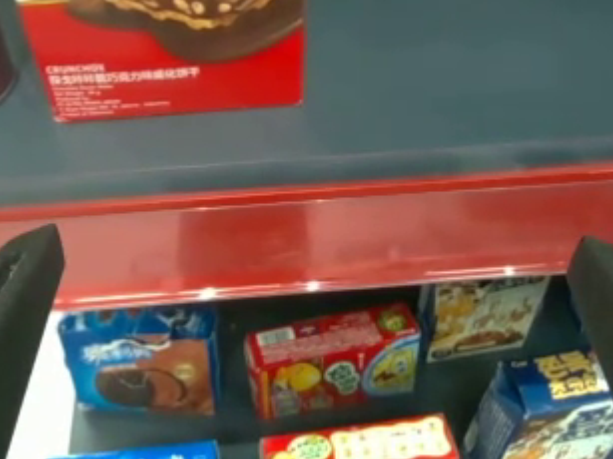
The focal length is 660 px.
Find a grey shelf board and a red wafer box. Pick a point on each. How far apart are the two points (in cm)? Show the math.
Grey shelf board: at (514, 66), depth ≈ 23.9 cm
Red wafer box: at (328, 362), depth ≈ 46.7 cm
Offset across the image ≈ 14.0 cm
Depth offset = 46.7 − 23.9 = 22.8 cm
Total distance = √(offset across the image² + depth offset²) = √(14.0² + 22.8²) = 26.8 cm
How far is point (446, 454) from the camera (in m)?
0.410
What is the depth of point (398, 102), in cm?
22.4
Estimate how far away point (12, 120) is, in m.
0.217
